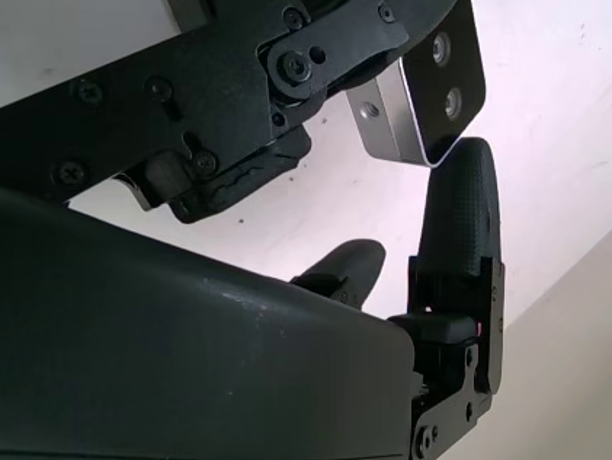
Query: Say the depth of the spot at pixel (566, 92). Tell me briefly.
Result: 417 mm, roughly.
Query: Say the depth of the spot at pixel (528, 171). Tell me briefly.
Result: 463 mm, roughly.
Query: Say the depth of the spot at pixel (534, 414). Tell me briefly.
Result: 727 mm, roughly.
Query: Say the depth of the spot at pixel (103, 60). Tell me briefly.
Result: 198 mm, roughly.
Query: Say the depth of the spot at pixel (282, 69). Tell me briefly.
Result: 89 mm, roughly.
